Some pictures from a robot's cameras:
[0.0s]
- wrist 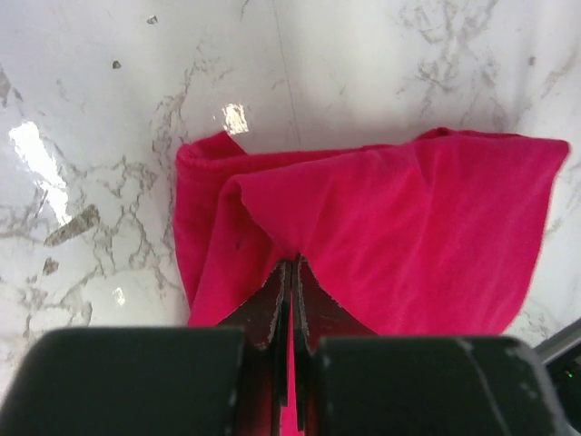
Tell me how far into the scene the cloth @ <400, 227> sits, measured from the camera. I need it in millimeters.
180
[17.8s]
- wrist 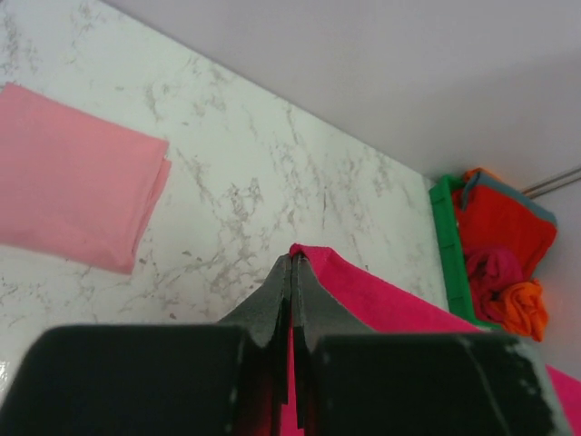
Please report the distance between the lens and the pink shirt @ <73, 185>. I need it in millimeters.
449
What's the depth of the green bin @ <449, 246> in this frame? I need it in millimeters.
830
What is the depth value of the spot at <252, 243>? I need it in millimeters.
585
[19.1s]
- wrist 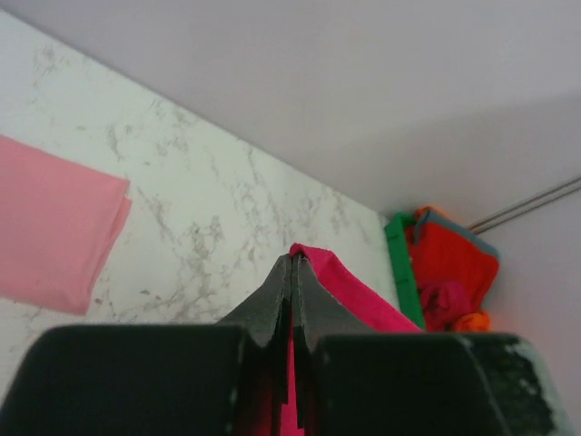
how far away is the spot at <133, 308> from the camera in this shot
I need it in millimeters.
494
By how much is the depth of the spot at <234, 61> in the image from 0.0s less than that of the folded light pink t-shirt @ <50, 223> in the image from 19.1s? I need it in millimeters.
298
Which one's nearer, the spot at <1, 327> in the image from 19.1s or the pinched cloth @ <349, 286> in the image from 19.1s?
pinched cloth @ <349, 286> in the image from 19.1s
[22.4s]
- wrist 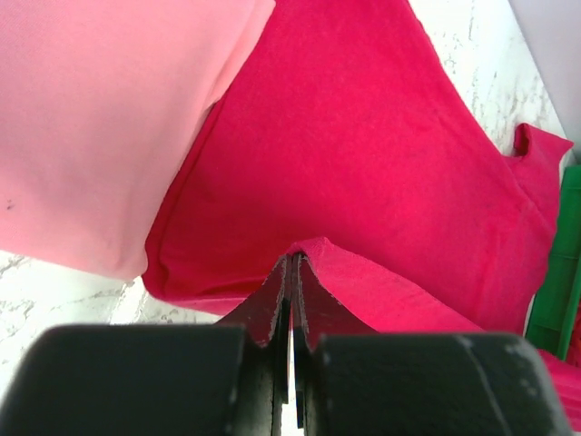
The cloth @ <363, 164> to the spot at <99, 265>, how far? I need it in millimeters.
211
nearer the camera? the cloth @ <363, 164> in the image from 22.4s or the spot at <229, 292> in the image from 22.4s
spot at <229, 292> in the image from 22.4s
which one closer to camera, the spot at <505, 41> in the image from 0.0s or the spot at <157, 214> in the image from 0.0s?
spot at <157, 214> in the image from 0.0s
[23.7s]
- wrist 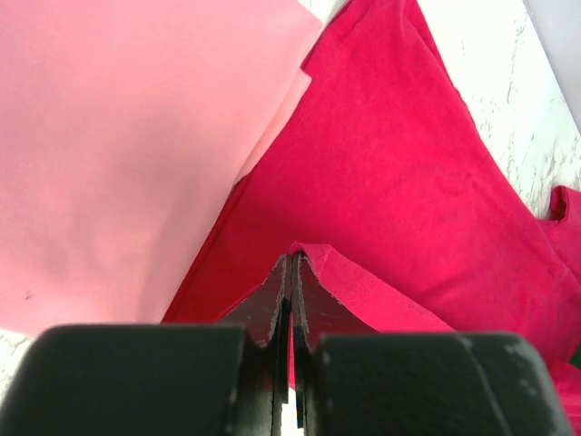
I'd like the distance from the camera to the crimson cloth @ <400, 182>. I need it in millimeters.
289
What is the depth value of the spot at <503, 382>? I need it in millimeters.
31
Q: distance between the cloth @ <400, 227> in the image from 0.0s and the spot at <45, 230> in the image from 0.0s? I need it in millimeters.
162
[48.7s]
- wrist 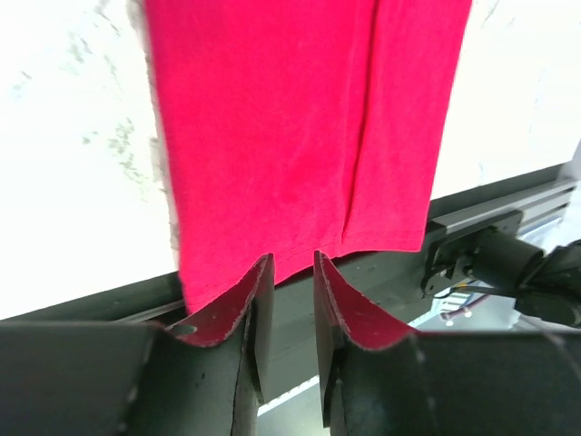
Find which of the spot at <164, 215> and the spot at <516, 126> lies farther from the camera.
spot at <516, 126>
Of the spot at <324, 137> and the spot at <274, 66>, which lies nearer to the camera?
spot at <274, 66>
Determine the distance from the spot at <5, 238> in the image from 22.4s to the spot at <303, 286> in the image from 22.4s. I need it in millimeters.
122
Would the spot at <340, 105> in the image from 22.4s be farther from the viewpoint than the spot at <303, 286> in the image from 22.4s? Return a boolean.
True
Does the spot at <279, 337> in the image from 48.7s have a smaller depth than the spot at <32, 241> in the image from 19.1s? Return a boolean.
True
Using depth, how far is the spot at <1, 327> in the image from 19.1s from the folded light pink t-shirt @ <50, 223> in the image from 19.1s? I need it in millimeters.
131
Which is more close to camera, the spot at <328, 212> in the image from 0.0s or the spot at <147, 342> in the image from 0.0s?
spot at <147, 342> in the image from 0.0s
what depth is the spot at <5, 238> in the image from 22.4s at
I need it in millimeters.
139
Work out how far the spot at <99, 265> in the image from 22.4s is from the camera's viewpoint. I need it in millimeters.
163
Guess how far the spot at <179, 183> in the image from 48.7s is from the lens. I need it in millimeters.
178
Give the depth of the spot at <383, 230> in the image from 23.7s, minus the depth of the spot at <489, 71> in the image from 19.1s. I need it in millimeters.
-355
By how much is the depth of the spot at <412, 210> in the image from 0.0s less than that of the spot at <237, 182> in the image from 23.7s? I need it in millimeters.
31
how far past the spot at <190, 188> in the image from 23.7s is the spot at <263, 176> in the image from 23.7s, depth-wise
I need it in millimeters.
43
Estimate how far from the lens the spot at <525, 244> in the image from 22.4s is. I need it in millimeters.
551
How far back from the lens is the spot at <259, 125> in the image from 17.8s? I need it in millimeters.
690
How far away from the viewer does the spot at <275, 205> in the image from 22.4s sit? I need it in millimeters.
248
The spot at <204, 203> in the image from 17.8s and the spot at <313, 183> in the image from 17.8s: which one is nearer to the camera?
spot at <204, 203> in the image from 17.8s
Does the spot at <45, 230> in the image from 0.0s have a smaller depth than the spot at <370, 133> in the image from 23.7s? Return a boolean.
True
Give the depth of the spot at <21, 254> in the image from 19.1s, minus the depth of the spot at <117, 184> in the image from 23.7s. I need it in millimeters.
263
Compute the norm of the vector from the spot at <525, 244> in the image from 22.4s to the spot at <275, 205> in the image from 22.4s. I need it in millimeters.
484
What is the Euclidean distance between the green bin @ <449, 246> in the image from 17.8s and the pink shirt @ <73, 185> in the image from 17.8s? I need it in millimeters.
756
